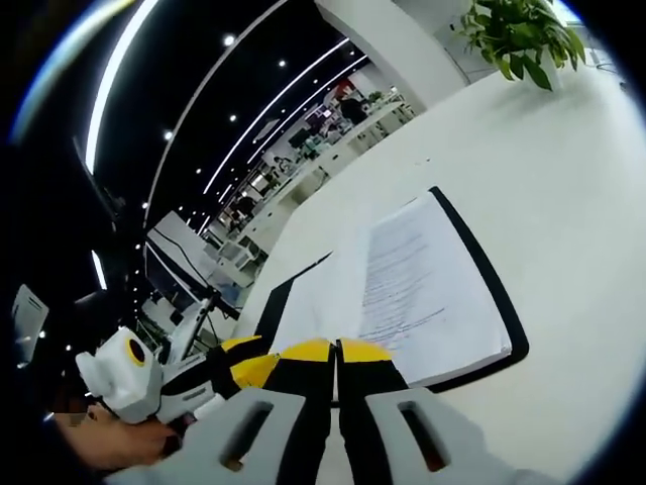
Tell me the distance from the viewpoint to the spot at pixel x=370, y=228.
It's roughly 39 centimetres from the lens.
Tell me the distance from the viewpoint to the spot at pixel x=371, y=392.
It's roughly 6 centimetres from the lens.
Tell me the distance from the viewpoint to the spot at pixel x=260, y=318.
It's roughly 51 centimetres from the lens.
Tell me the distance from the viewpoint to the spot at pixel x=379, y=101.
It's roughly 408 centimetres from the lens.
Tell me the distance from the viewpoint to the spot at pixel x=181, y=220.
It's roughly 420 centimetres from the lens.
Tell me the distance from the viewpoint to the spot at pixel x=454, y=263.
It's roughly 20 centimetres from the lens.
